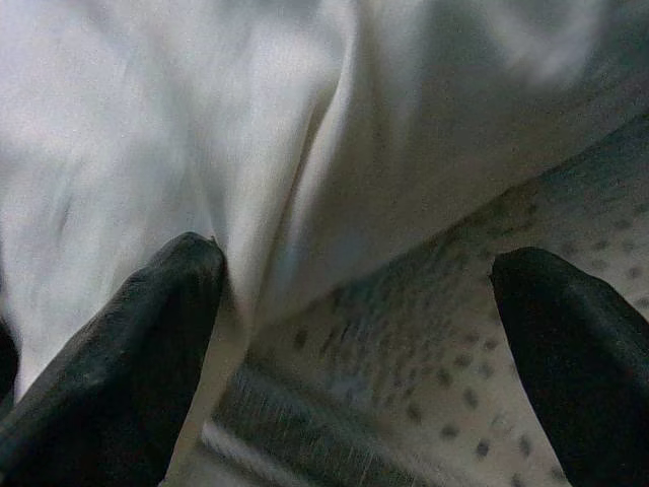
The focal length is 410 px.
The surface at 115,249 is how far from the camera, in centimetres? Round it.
About 9 centimeters.
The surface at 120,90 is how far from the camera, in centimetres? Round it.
About 10 centimeters.
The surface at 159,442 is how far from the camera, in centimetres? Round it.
About 7 centimeters.
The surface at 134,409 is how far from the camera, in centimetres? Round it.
About 6 centimeters.
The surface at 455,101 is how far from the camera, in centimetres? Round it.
About 11 centimeters.
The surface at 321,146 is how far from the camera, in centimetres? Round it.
About 9 centimeters.
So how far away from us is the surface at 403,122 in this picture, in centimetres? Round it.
About 10 centimeters.
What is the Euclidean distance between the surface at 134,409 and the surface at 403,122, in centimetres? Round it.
About 8 centimeters.
